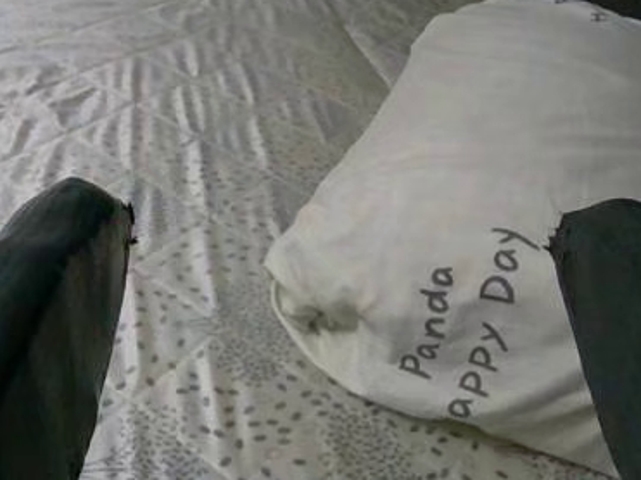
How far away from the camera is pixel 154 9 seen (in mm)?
983

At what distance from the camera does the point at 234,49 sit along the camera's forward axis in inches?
36.47

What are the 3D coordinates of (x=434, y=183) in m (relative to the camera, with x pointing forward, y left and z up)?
(0.542, -0.088, 0.044)

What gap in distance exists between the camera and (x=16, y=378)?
63mm

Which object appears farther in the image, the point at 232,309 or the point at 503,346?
the point at 232,309

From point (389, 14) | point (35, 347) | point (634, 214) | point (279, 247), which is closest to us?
point (35, 347)

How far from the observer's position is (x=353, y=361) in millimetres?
545

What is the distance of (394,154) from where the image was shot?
0.58m

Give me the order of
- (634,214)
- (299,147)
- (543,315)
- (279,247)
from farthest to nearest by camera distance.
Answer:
(299,147) → (279,247) → (543,315) → (634,214)

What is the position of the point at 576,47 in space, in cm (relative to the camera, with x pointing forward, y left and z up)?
(69.7, -25.6, 19.3)

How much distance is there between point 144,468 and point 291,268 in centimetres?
18.4

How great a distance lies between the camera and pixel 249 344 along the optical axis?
1.838 ft

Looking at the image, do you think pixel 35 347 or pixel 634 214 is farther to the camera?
pixel 634 214

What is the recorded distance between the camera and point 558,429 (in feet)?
1.67

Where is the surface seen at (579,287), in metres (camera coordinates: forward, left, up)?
(0.102, -0.037, -0.007)

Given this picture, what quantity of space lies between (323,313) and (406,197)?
0.11 m

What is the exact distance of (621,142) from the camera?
22.90 inches

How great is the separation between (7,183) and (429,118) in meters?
0.40

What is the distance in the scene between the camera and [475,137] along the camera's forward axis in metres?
0.57

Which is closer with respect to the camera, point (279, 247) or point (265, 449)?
point (265, 449)

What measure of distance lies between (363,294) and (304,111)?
1.234ft

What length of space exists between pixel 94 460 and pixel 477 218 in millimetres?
314

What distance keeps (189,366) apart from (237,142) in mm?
310
